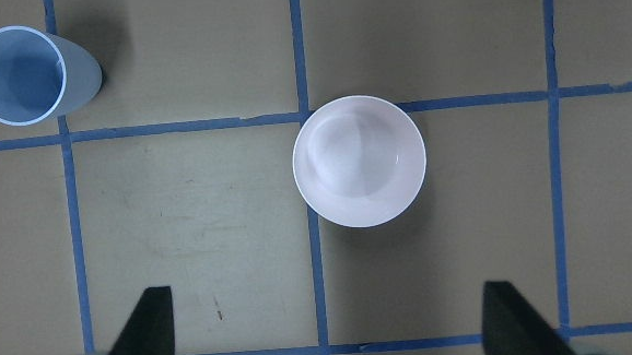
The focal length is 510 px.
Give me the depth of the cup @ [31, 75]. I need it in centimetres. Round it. 47 cm
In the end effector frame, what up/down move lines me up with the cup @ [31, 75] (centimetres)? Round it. Up: 6 cm
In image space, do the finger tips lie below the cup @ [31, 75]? Yes
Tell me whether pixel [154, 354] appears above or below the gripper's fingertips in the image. Below
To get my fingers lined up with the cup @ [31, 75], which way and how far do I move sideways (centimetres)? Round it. Left: 25 cm
